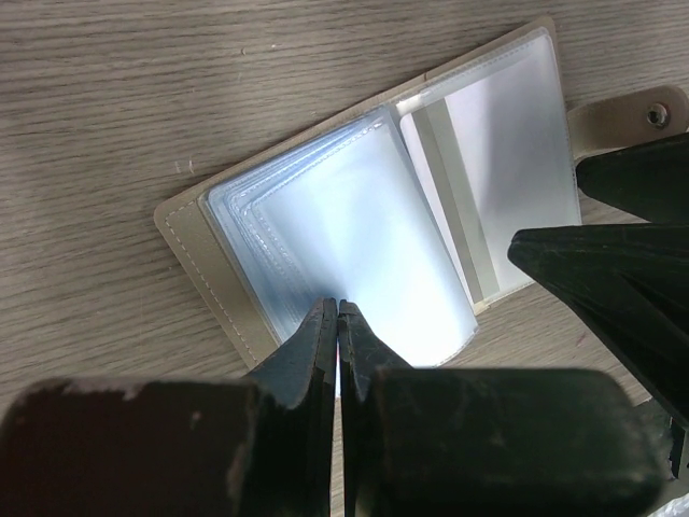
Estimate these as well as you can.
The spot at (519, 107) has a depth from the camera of 16cm.
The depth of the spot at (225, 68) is 13cm.
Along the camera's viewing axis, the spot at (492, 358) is 20cm out.
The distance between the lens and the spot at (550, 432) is 3cm.
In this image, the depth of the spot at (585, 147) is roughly 18cm.
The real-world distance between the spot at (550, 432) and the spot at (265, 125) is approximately 12cm.
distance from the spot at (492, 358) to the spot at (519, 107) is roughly 11cm
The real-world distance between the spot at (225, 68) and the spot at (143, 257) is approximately 6cm.
